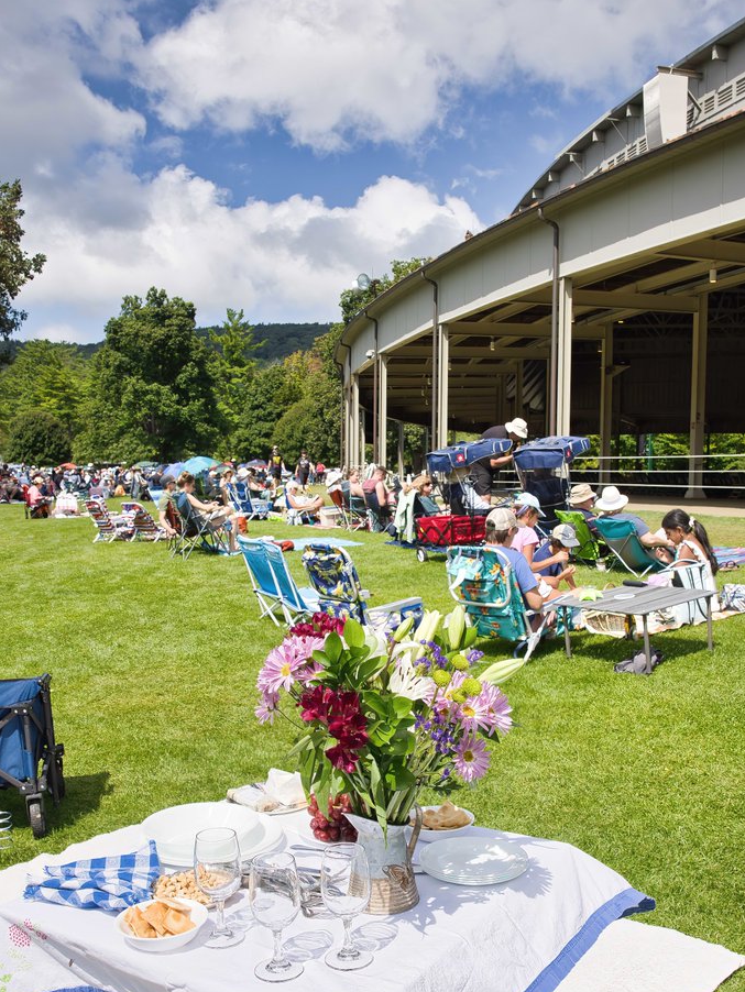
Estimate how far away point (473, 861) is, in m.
2.043
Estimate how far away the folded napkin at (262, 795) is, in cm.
282.8
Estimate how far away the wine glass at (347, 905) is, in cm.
187.6
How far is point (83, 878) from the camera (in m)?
1.956
